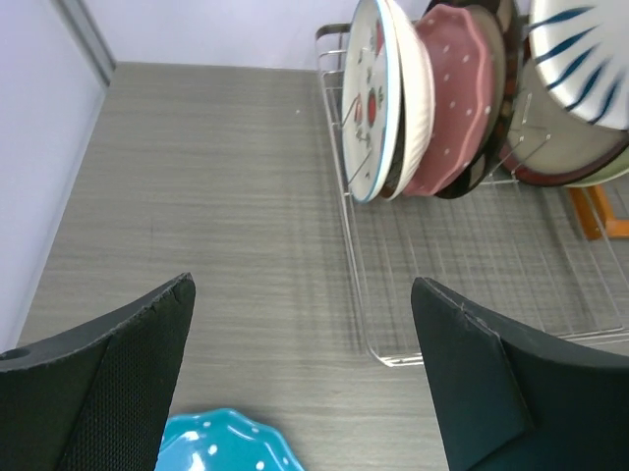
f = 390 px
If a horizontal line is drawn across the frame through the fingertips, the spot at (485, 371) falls below it.
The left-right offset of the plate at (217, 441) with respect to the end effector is 8.8 cm left.
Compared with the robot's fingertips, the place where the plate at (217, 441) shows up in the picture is lower.
